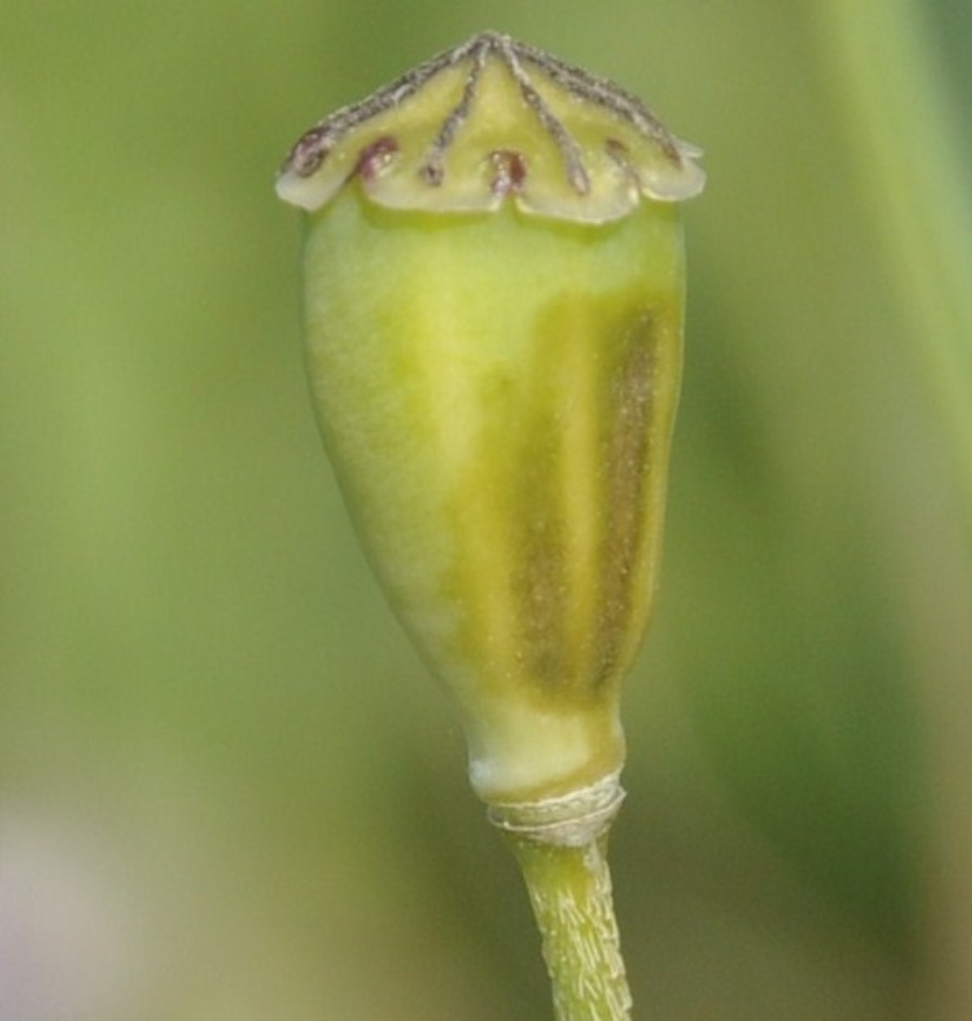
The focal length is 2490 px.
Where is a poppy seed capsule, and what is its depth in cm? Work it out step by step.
Pixel: (501, 388)
Endpoints: (475, 40), (554, 821)
Span in pixels = √((554 − 475)² + (821 − 40)²) = 785 px
Real span ≈ 1.7 cm
Distance from the camera = focal length × real span / span in pixels = 2490 × 1.7 / 785 = 5.4 cm
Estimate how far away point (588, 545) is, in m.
0.055
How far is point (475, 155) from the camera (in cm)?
5.3
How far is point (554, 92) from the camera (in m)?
0.054
